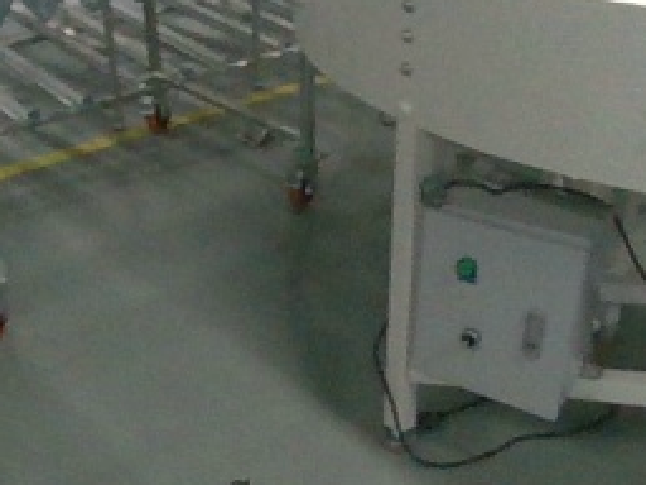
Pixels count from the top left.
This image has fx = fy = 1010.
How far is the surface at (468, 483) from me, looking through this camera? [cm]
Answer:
167.6
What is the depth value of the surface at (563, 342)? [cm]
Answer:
150.5
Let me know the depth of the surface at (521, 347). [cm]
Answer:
154.0
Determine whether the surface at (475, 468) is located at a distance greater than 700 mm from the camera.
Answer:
yes
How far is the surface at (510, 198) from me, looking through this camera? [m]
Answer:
1.539
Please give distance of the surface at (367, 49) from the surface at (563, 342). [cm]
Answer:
52.2
